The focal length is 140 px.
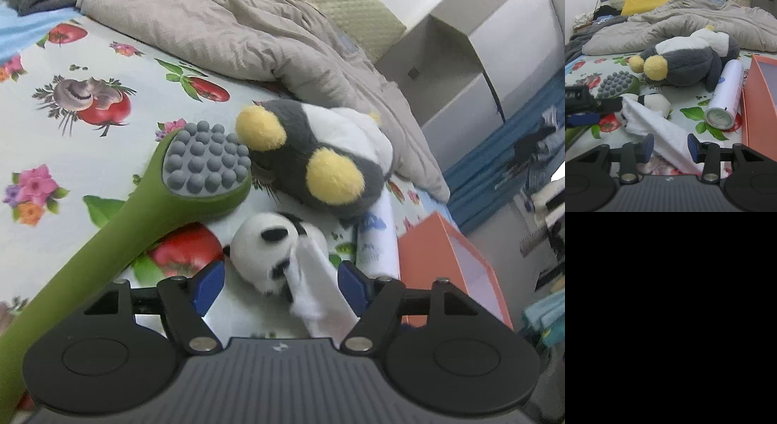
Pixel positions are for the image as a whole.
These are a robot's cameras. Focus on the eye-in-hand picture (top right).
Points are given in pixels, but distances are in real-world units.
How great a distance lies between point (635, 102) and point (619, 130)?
0.091 metres

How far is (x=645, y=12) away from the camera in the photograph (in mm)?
1236

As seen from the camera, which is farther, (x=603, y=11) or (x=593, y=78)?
(x=603, y=11)

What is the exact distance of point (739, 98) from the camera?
0.855 ft

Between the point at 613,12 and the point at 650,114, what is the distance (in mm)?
1754

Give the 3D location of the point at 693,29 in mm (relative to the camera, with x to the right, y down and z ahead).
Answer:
(85, -285, 461)

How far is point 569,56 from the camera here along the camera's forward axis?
22.05 inches

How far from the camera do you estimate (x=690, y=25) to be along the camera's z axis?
18.01 inches

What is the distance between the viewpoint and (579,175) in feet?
0.164

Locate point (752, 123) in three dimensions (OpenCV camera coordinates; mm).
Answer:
(131, 29, 199)

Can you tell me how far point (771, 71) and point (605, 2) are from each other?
2112 mm

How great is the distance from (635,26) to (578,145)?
62.6cm

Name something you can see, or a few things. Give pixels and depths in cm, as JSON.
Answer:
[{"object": "panda", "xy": [655, 101], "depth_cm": 25.1}, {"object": "open orange box", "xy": [762, 109], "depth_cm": 16.4}, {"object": "rumpled grey duvet", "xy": [687, 22], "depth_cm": 45.4}, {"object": "white spray can", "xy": [726, 92], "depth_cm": 25.2}, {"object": "cloth", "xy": [668, 132], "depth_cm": 19.8}]

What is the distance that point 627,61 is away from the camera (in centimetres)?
45.2

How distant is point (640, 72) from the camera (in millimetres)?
336

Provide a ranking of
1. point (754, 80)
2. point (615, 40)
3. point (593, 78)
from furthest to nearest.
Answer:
1. point (615, 40)
2. point (593, 78)
3. point (754, 80)

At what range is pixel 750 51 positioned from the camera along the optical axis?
483mm

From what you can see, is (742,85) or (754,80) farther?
(742,85)
